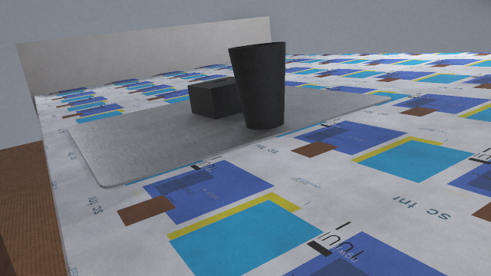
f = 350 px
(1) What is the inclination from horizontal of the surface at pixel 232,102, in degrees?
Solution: 90°
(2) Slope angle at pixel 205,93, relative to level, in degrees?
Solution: 90°
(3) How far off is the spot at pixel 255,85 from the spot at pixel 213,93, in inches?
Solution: 4.6 inches
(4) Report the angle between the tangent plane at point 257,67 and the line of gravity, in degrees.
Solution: 6°
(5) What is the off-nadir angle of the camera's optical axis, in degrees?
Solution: 73°
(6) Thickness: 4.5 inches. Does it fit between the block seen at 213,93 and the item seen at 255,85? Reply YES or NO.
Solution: NO
